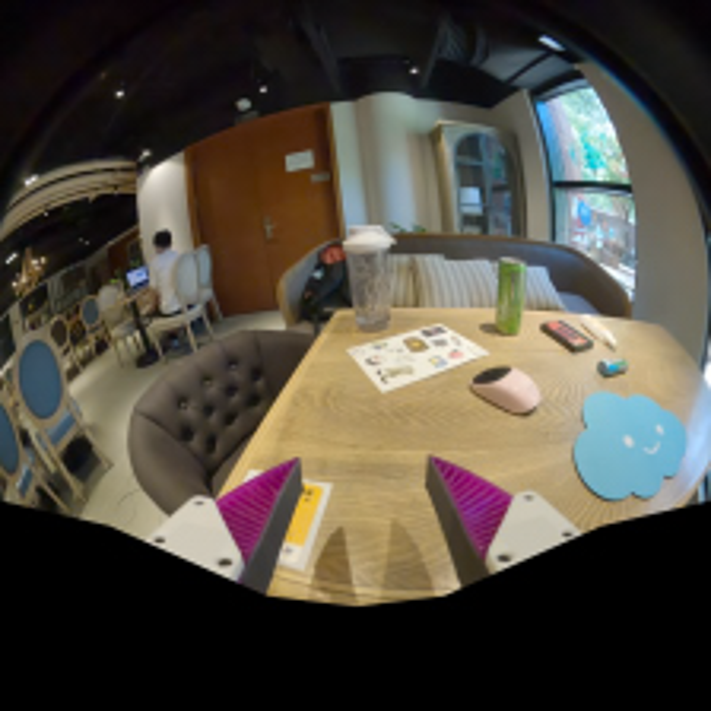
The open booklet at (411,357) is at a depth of 475mm.
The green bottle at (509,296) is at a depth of 471mm.
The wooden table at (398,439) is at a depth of 312mm.
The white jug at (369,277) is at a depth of 525mm.
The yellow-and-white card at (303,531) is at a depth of 216mm.
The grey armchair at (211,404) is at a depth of 642mm.
